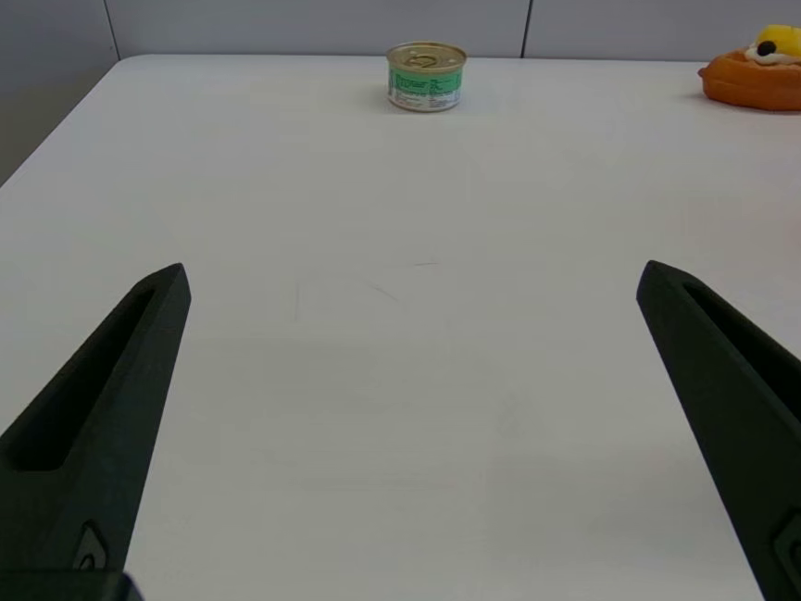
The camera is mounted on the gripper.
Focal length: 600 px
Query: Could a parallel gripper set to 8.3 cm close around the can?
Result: yes
